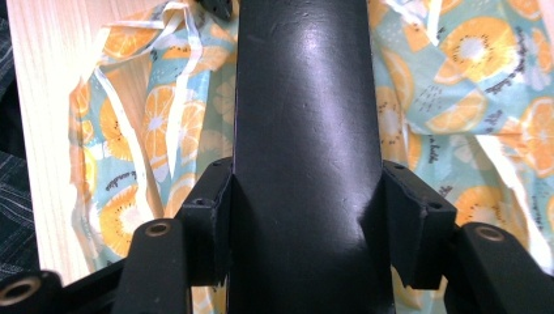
<question>Where along the depth axis is the surface at column 269, row 237, counting from the camera, in inches?</question>
<answer>Approximately 3.4 in.</answer>
<question>How far does the surface at column 460, row 71 lie from the point of view of this shot, in inches?</question>
<answer>The surface at column 460, row 71 sits about 7.1 in away.</answer>
<question>As seen in the photo, which lies farther from the camera: the surface at column 538, row 20 or the surface at column 388, row 219?</question>
<answer>My answer is the surface at column 538, row 20.</answer>
<question>Say the depth of the surface at column 216, row 73. Give it in inches.</question>
<answer>The depth is 7.3 in.</answer>
<question>Range to the surface at column 275, row 254, in inches?</question>
<answer>Maybe 3.3 in.</answer>
<question>In the actual world, the surface at column 460, row 71 is how far from the surface at column 37, row 149, in inches?</question>
<answer>My estimate is 11.4 in.</answer>
<question>Estimate the camera's range to the surface at column 37, row 149. Give it in inches.</question>
<answer>I'd say 7.8 in.</answer>
